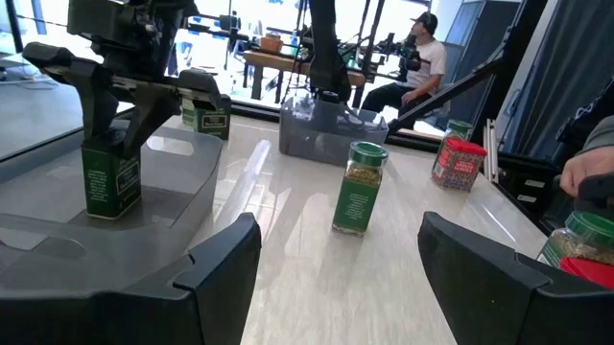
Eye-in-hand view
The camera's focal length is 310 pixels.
how far away is the spot at pixel (0, 228) from the spot at pixel (40, 242)
Use inches.
approximately 1.1 inches

Depth ordering question: the spot at pixel (271, 264) in front of the spot at pixel (332, 51) relative to the camera? (yes/no)
yes

Tell me how far into the scene the spot at pixel (264, 46) sits, measured from the camera. Use inches.
approximately 79.4 inches

What's the camera's distance to the spot at pixel (40, 242) (inches)?
approximately 9.1 inches

Order the spot at pixel (281, 172) and the spot at pixel (0, 228) by distance to the camera: which is closest?
the spot at pixel (0, 228)

